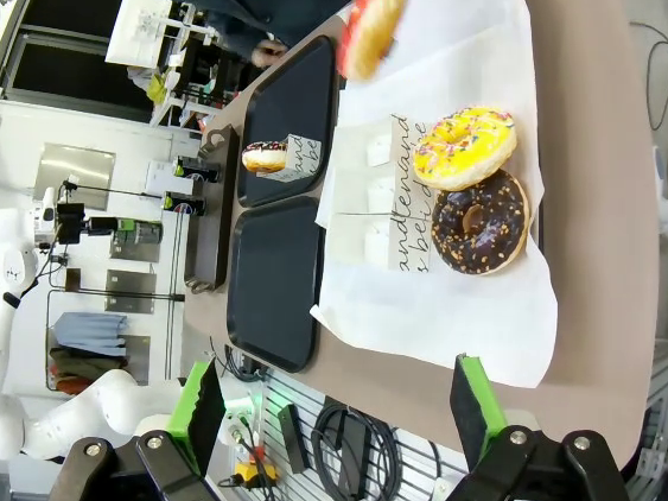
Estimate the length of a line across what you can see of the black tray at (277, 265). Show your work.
Real size ~ 27.1 cm
Opposite edges: (269, 362), (279, 203)
Apparent size = sqrt((279 - 269)**2 + (362 - 203)**2) = 159 px
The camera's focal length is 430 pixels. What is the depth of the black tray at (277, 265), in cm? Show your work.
Depth = focal length * real size / apparent size = 430 * 27.1 / 159 = 73.3 cm
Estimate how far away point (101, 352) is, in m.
3.055
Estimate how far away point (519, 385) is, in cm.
29.2
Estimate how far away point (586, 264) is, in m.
0.289
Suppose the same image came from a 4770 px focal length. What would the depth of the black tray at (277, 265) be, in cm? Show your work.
Depth = focal length * real size / apparent size = 4770 * 27.1 / 159 = 813.0 cm
